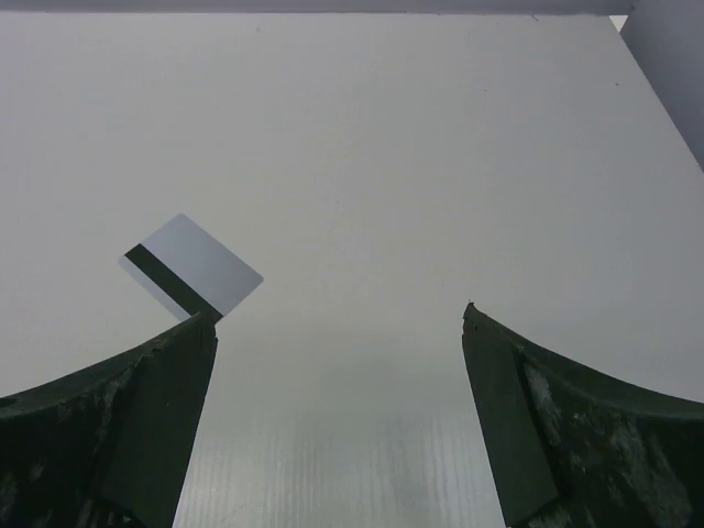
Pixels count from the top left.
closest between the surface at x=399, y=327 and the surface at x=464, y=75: surface at x=399, y=327
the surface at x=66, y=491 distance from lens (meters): 0.072
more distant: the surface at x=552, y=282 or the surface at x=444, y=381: surface at x=552, y=282
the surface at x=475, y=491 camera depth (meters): 0.211
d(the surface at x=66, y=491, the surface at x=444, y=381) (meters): 0.198
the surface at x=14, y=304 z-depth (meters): 0.265
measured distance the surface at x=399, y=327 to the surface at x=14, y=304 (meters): 0.238
